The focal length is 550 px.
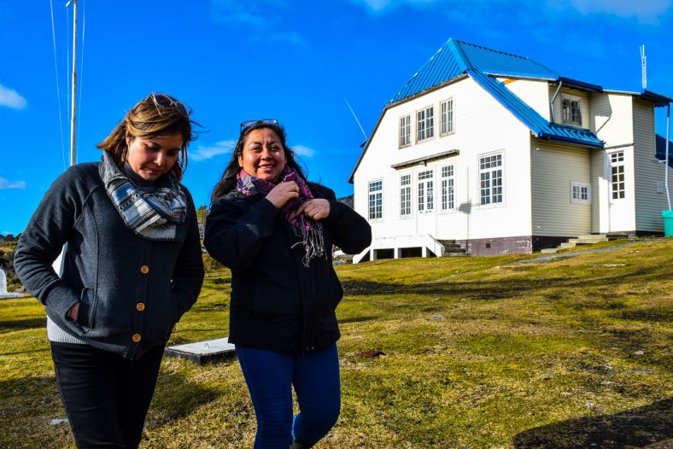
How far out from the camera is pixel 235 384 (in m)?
4.71

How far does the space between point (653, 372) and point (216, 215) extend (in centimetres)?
377

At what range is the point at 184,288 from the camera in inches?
96.6

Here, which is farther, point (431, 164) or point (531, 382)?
point (431, 164)

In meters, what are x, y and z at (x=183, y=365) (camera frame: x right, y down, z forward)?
(-1.54, 1.42, 5.52)

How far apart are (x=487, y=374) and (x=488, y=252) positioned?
54.8 ft

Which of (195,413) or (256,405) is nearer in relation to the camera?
(256,405)

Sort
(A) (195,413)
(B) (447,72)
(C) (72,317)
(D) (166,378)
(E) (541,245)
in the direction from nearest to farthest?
(C) (72,317) → (A) (195,413) → (D) (166,378) → (E) (541,245) → (B) (447,72)

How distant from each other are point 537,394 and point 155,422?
2.80 metres

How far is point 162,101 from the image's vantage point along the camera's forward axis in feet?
7.59

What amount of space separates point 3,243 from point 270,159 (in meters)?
53.8

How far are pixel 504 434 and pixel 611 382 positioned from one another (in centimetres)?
134

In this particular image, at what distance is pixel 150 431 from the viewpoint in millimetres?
3832

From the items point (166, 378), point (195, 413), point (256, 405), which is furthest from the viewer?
point (166, 378)

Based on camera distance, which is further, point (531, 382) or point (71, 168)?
point (531, 382)

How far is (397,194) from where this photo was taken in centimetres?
2540

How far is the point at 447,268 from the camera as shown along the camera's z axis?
53.6 ft

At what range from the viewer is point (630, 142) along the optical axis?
1977cm

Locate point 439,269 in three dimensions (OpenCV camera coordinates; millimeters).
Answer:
(3051, 1330, 16371)

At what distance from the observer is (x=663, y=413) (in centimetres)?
351

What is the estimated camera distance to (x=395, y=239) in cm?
2405

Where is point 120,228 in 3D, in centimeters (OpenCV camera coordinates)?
(-86, 2, 219)

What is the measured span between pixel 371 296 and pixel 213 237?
927 centimetres
